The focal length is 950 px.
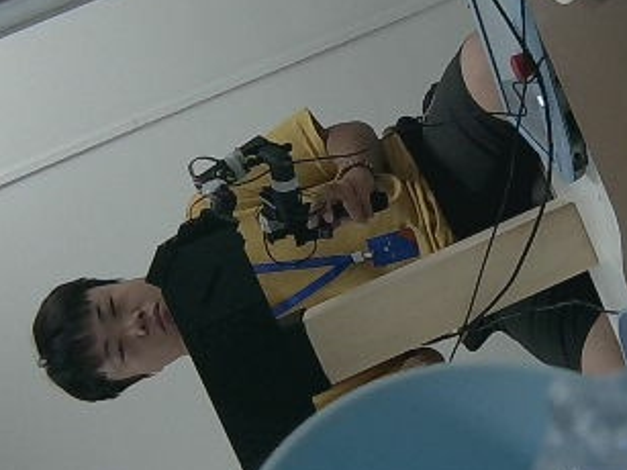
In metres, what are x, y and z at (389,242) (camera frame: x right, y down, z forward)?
(0.133, 0.013, 1.670)

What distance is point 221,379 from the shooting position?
125.1 cm

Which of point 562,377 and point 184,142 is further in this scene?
point 184,142

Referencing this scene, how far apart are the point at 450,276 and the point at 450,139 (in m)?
0.345

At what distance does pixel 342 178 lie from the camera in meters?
1.552

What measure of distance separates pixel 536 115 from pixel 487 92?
0.259 m

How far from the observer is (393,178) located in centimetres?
164.9

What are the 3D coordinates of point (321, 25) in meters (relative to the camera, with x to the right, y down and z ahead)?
(0.022, -0.548, 2.488)

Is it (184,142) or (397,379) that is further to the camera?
(184,142)

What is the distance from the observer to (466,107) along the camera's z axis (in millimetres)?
1421

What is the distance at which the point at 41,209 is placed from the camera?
8.237ft

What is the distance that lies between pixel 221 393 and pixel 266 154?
33.7 centimetres

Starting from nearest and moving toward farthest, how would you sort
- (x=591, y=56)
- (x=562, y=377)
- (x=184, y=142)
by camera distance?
1. (x=562, y=377)
2. (x=591, y=56)
3. (x=184, y=142)

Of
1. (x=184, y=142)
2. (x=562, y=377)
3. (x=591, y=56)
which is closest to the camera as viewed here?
(x=562, y=377)

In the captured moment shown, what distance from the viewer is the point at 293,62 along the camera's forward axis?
2488 millimetres

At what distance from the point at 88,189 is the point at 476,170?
1.300 meters

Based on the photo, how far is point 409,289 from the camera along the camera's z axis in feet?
4.103

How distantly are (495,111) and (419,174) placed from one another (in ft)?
1.035

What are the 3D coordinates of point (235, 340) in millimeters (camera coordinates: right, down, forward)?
(-98, 135, 1250)

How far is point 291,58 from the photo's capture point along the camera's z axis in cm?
248.5

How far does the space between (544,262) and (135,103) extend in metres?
1.523

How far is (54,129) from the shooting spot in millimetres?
2501
